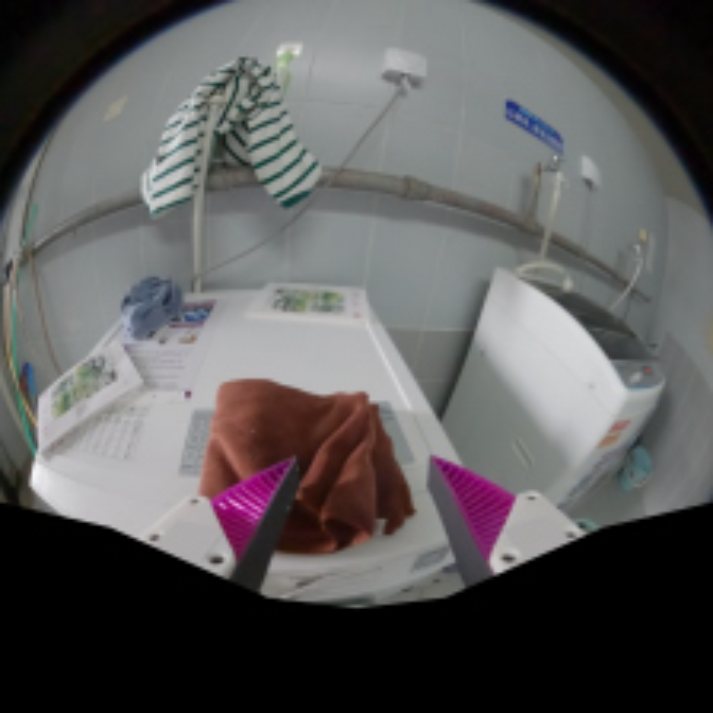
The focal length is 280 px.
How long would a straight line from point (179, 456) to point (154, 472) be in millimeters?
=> about 37 millimeters
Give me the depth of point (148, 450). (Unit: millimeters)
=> about 228 millimeters
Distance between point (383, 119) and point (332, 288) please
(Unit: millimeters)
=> about 452 millimeters
